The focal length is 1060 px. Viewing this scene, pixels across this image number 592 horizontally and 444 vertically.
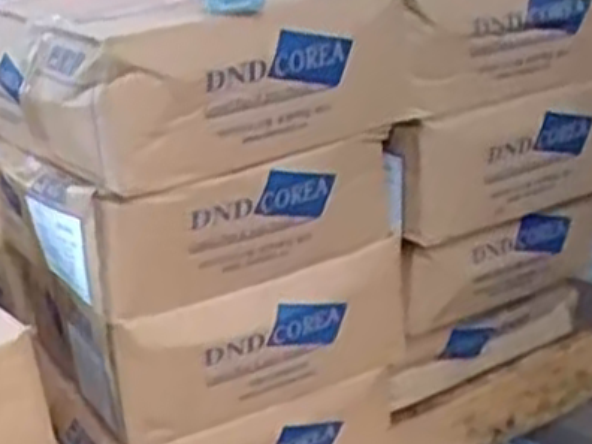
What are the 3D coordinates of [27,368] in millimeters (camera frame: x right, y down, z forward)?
(-226, 124, 881)

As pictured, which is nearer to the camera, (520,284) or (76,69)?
(76,69)

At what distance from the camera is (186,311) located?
943mm

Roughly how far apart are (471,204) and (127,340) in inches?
15.91

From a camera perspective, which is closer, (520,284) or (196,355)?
(196,355)

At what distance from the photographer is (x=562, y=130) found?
3.765 feet

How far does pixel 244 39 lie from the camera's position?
90.1cm

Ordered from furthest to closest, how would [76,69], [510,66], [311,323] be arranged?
[510,66] → [311,323] → [76,69]

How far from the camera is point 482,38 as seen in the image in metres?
1.109

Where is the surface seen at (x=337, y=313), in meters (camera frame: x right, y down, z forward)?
(0.040, 0.089, 1.038)

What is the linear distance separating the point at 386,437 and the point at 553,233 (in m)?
0.301

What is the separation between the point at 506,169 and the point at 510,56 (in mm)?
119

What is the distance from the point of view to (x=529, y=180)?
1.148m

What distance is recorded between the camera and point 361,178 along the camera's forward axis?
1043 mm

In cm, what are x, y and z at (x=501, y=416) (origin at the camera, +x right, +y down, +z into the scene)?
(25.6, 24.3, 135.0)

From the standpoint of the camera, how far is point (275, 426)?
1042mm

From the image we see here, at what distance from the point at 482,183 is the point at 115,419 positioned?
0.447 metres

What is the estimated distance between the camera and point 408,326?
45.90 inches

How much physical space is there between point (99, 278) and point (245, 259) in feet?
0.455

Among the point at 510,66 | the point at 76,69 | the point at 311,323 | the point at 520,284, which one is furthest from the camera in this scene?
the point at 520,284

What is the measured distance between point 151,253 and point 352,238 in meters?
0.231

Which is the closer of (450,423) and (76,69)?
(76,69)

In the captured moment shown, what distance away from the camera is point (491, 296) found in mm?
1241
